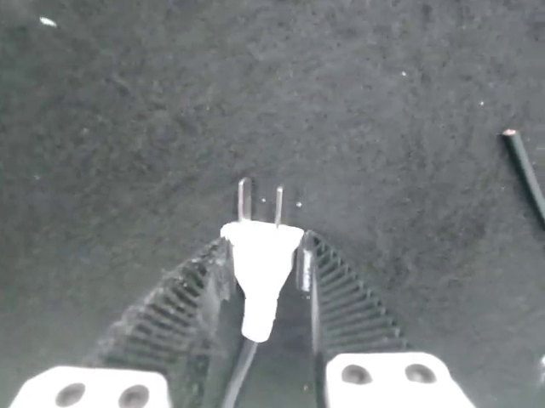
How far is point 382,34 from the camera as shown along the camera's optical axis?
4.68 inches

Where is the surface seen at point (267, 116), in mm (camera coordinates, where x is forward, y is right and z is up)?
(121, 0, 26)

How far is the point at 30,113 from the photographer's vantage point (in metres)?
0.112

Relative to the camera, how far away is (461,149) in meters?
0.130

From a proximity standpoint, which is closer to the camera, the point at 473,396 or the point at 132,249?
the point at 132,249

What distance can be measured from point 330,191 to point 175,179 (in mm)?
50

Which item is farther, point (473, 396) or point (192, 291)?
point (473, 396)

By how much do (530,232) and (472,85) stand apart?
0.059 m

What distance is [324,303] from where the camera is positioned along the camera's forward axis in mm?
95

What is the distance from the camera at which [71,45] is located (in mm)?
109

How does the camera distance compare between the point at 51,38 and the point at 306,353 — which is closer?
the point at 51,38

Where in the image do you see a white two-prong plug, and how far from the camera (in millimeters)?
(260, 259), 121 millimeters

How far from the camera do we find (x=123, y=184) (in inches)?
4.72

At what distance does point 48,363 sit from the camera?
13.0cm

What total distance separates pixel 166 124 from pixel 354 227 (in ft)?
0.230

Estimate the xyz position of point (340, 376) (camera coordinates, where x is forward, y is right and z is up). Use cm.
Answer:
(7.4, 1.4, -3.4)

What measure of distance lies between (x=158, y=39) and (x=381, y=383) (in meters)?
0.104

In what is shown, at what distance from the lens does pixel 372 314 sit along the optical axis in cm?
9.2
